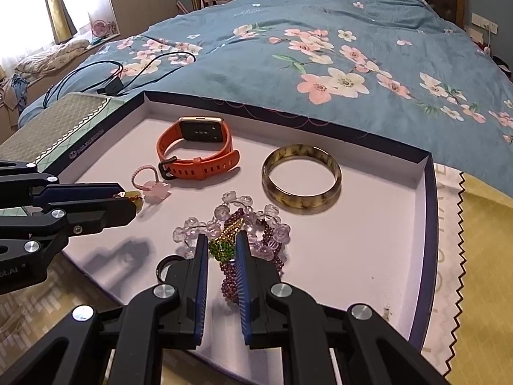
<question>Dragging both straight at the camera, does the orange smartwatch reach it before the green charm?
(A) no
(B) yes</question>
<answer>A</answer>
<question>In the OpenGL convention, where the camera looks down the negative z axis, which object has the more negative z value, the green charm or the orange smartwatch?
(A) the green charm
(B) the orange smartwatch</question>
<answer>B</answer>
